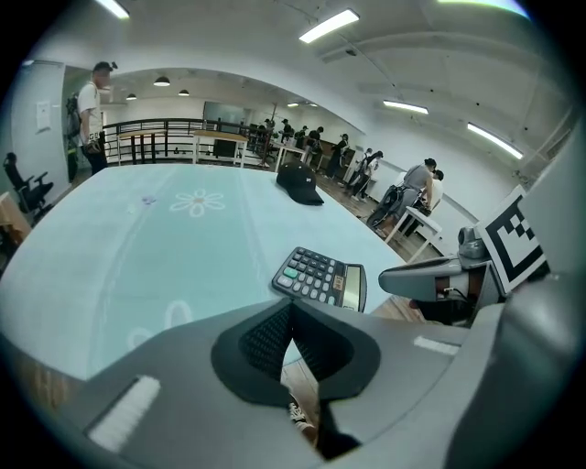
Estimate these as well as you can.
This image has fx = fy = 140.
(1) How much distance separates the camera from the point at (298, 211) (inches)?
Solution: Around 17.9 in.
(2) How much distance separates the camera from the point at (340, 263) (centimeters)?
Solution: It's roughly 26.2 cm from the lens.
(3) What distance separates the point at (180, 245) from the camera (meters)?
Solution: Somewhere near 0.218 m.
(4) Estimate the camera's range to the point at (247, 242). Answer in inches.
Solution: Maybe 11.0 in.
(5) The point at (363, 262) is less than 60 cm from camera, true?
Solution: yes
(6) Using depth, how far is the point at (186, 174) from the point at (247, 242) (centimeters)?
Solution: Somewhere around 45.2 cm.
